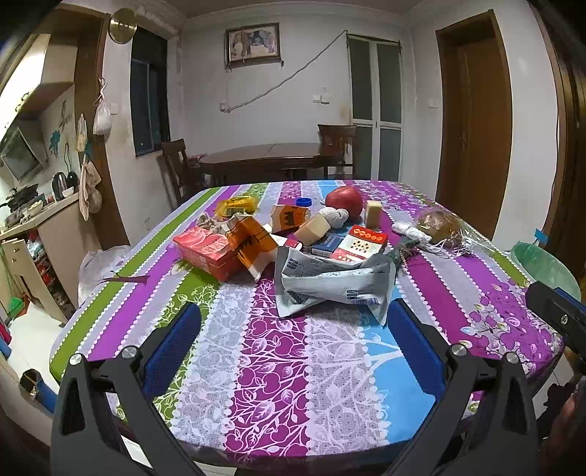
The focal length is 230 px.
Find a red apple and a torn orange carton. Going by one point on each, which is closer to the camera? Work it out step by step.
Red apple: at (344, 201), depth: about 43.0 cm
Torn orange carton: at (253, 242), depth: about 30.1 cm
Depths: 30.1 < 43.0
Closer to the camera: torn orange carton
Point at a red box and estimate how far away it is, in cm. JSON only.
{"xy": [207, 251], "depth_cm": 29.8}
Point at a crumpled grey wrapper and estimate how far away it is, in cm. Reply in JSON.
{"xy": [332, 284], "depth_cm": 22.7}
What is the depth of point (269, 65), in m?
1.88
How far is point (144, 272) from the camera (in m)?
0.32
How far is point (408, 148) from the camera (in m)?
2.31
